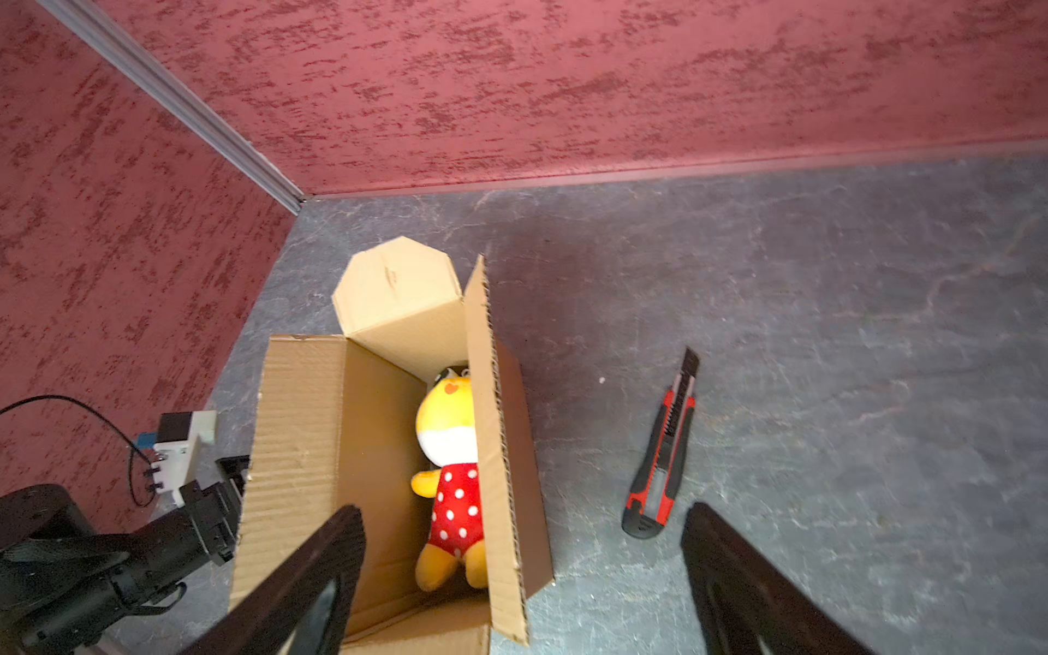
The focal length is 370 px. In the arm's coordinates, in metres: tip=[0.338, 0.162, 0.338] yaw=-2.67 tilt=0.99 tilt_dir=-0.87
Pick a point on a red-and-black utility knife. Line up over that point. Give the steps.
Red-and-black utility knife: pixel (656, 483)
Going straight down, the gripper lands at: (621, 526)
Error right in the image ~ 0.038 m
Error up in the image ~ 0.035 m
Image right, in the arm's axes = (cos(yaw), sin(yaw)) = (cos(-2.67), sin(-2.67)) = (-0.891, -0.454)
Image up, in the arm's axes = (-sin(yaw), cos(yaw)) = (0.454, -0.891)
Move = error right * image right + error up * image up = 0.038 * (-0.891, -0.454) + 0.035 * (0.454, -0.891) = (-0.018, -0.048) m
New position = tip + move = (0.338, 0.162) + (-0.018, -0.048) = (0.320, 0.114) m
Length of the move = sqrt((-0.018)**2 + (-0.048)**2) = 0.051 m
Lined up before moving (within 0.02 m)? 0.051 >= 0.02, so no
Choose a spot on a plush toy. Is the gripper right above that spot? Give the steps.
Plush toy: pixel (445, 430)
Going straight down, the gripper lands at: (621, 526)
Error right in the image ~ -0.153 m
Error up in the image ~ 0.080 m
Image right, in the arm's axes = (cos(yaw), sin(yaw)) = (cos(-2.67), sin(-2.67)) = (-0.891, -0.454)
Image up, in the arm's axes = (-sin(yaw), cos(yaw)) = (0.454, -0.891)
Move = error right * image right + error up * image up = -0.153 * (-0.891, -0.454) + 0.080 * (0.454, -0.891) = (0.173, -0.002) m
New position = tip + move = (0.338, 0.162) + (0.173, -0.002) = (0.511, 0.160) m
Length of the move = sqrt(0.173**2 + (-0.002)**2) = 0.173 m
Lined up (within 0.02 m)? 0.173 >= 0.02, so no
